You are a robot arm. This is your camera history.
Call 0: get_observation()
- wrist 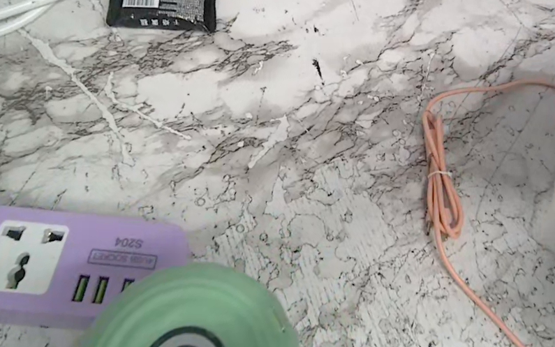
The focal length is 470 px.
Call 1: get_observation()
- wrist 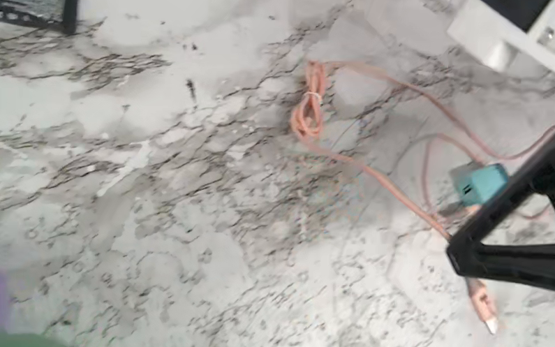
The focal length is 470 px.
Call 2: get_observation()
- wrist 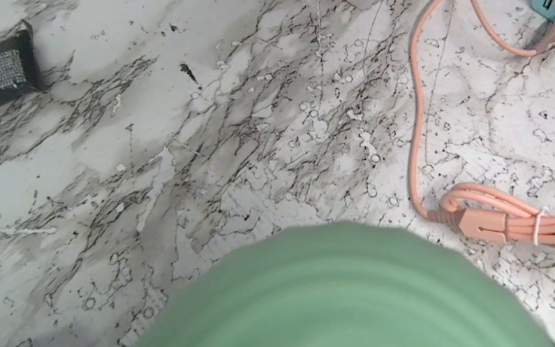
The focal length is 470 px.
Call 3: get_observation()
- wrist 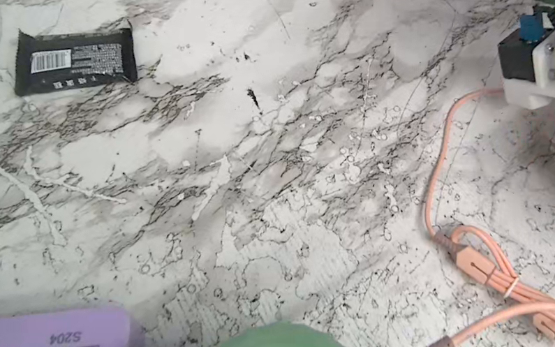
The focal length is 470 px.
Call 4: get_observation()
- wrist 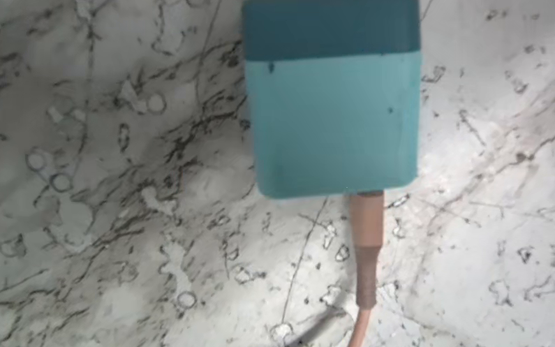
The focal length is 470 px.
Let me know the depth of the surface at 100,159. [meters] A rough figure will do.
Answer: 0.13 m.
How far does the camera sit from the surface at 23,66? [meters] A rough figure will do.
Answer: 0.12 m.
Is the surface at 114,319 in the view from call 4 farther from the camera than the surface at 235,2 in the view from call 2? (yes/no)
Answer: No.
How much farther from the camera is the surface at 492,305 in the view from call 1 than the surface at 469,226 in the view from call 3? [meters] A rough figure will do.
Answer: 0.05 m.
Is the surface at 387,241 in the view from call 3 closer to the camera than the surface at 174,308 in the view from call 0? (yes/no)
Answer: No.
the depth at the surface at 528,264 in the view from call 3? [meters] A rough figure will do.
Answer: 0.30 m.
